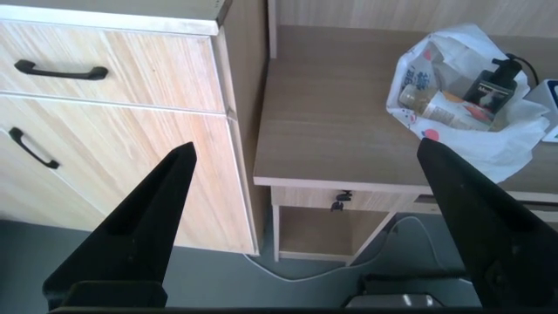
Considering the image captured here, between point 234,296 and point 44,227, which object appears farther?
point 44,227

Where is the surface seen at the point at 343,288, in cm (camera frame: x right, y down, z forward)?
(24.5, 45.5, 107.4)

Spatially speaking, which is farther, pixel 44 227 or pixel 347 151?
pixel 44 227

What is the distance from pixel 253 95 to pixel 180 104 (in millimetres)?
186

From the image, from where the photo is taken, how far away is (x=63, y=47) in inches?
14.71

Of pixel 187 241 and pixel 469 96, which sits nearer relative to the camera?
pixel 469 96

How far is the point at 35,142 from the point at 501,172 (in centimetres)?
84.7

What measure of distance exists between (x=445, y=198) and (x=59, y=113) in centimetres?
58.3

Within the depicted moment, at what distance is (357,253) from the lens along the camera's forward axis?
97.3 centimetres

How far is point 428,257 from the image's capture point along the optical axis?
1.138 metres

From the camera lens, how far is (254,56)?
551 millimetres

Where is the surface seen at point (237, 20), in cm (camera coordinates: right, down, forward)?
(-5.4, -20.0, 40.3)

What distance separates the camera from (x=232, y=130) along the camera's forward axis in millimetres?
484

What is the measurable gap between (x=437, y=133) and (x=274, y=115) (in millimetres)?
297

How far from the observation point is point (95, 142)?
55.2 cm

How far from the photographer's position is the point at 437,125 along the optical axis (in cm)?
48.5

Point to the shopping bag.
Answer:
(462, 92)

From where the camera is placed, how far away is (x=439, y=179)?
0.381ft
